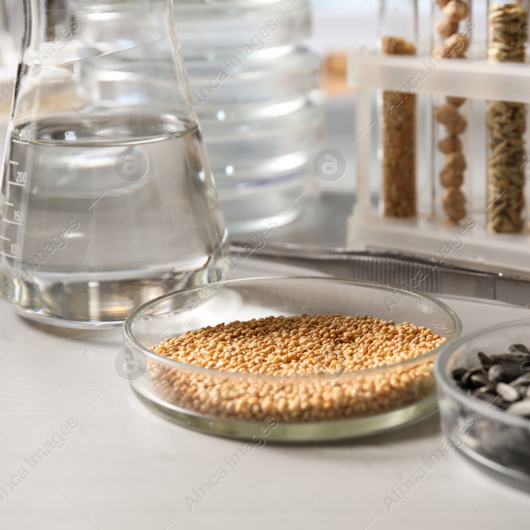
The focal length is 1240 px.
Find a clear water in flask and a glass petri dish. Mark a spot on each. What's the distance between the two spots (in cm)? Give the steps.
Clear water in flask: pixel (104, 216), depth ~ 41.0 cm
Glass petri dish: pixel (236, 391), depth ~ 35.3 cm
Gap in the image plane ~ 6.8 cm
Depth gap = 41.0 - 35.3 = 5.7 cm
Straight-line distance = sqrt(gap in the image plane**2 + depth gap**2) = sqrt(6.8**2 + 5.7**2) = 8.9 cm
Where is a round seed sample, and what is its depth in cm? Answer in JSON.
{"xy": [302, 360], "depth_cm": 38.4}
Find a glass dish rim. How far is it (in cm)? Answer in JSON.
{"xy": [282, 378], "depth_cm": 34.7}
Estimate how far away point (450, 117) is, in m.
0.487
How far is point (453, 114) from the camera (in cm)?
48.6
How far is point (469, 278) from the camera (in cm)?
45.2
